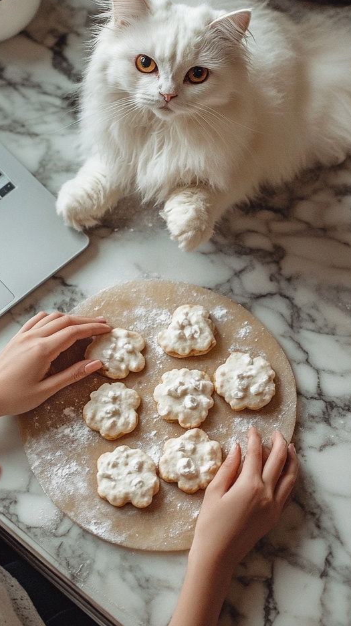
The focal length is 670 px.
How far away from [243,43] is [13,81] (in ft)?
1.45

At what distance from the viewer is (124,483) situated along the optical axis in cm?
86

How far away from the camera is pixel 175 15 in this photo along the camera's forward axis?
0.81 meters

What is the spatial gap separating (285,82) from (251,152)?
113 mm

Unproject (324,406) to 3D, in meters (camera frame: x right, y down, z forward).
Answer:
(0.21, 0.13, 0.93)

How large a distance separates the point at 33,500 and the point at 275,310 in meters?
0.42

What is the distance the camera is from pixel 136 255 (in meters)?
1.00

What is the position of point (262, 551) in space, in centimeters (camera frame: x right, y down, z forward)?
(11, 30, 87)

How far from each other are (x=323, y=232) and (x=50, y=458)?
1.72ft

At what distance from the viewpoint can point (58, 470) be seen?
0.89 m

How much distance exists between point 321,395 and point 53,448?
37cm

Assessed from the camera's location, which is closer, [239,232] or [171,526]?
[171,526]

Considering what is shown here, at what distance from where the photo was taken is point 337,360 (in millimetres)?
954

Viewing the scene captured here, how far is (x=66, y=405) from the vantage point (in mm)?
914

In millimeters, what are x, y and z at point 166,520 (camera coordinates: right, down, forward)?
(-11, 260, 861)

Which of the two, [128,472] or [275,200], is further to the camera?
[275,200]

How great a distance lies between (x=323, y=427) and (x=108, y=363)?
0.30 meters

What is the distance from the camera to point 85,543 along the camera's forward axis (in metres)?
0.86

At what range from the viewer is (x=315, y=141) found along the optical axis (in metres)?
1.03

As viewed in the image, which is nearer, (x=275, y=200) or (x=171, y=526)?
(x=171, y=526)

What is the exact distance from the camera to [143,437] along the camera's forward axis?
90 centimetres
